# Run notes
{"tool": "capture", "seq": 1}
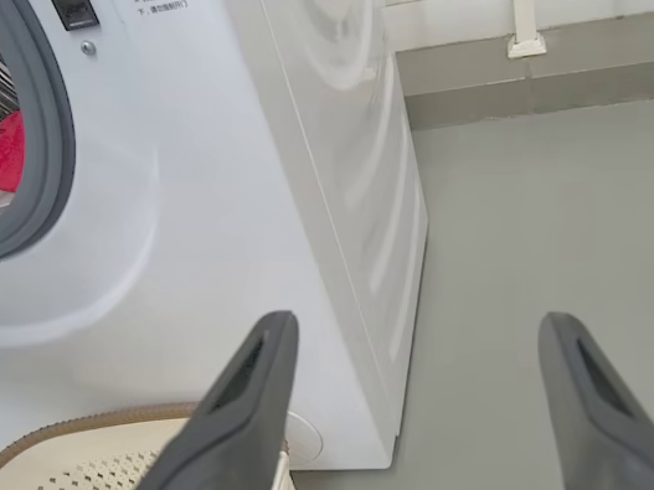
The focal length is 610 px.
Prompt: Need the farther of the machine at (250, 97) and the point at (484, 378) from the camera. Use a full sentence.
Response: Between the machine at (250, 97) and the point at (484, 378), the object deeper in the scene is the point at (484, 378).

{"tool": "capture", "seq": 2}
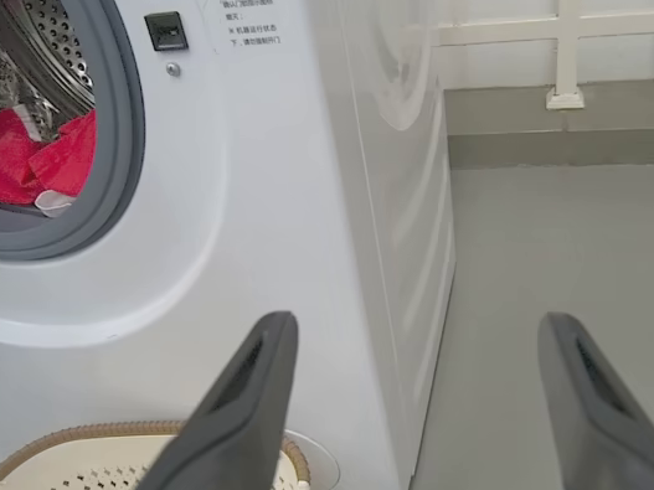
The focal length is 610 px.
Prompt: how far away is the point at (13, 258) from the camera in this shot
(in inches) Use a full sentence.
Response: The distance from the camera to the point at (13, 258) comes out to 21.4 inches.

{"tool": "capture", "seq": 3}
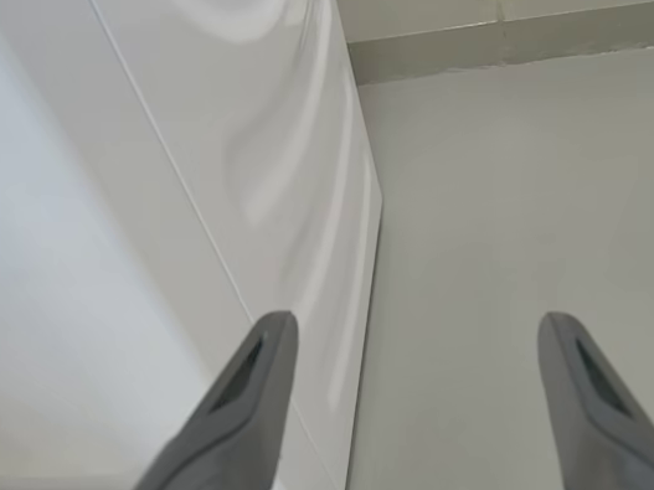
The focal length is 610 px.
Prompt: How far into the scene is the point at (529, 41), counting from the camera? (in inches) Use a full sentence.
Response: Seen from the camera, the point at (529, 41) lies at a depth of 35.1 inches.

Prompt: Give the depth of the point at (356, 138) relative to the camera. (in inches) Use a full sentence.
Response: Measured from the camera, the point at (356, 138) is 24.7 inches away.

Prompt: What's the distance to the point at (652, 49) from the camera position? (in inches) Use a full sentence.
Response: The distance from the camera to the point at (652, 49) comes out to 33.6 inches.

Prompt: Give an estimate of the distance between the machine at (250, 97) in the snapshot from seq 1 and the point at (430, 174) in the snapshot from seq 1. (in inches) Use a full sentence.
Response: Taking depth into account, the machine at (250, 97) in the snapshot from seq 1 and the point at (430, 174) in the snapshot from seq 1 are 27.2 inches apart.

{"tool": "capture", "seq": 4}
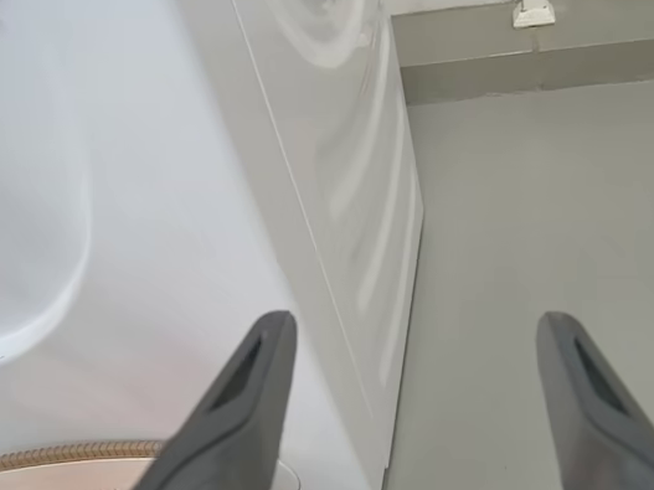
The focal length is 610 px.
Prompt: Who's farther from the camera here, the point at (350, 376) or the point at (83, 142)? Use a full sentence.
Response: Depth comparison of the point at (350, 376) and the point at (83, 142): the farther is the point at (350, 376).

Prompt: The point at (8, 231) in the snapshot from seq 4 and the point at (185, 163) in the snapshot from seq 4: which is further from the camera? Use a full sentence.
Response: From the camera's viewpoint, the farther of the point at (8, 231) in the snapshot from seq 4 and the point at (185, 163) in the snapshot from seq 4 is the point at (8, 231) in the snapshot from seq 4.

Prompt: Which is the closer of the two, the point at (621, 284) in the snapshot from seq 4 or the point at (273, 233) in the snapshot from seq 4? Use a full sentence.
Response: Of the two, the point at (621, 284) in the snapshot from seq 4 and the point at (273, 233) in the snapshot from seq 4, the one nearest the camera is the point at (273, 233) in the snapshot from seq 4.

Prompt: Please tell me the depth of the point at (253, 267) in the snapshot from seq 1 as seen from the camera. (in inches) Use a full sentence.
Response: Along the camera's viewing axis, the point at (253, 267) in the snapshot from seq 1 is 17.8 inches out.

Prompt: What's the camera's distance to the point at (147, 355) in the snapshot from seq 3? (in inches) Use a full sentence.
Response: The camera is separated from the point at (147, 355) in the snapshot from seq 3 by 11.3 inches.

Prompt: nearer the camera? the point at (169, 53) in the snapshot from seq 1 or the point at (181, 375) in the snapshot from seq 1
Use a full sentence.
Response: From the camera's viewpoint, the closer of the point at (169, 53) in the snapshot from seq 1 and the point at (181, 375) in the snapshot from seq 1 is the point at (169, 53) in the snapshot from seq 1.

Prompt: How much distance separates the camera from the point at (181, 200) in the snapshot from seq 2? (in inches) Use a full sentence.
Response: The point at (181, 200) in the snapshot from seq 2 has a depth from the camera of 18.0 inches.

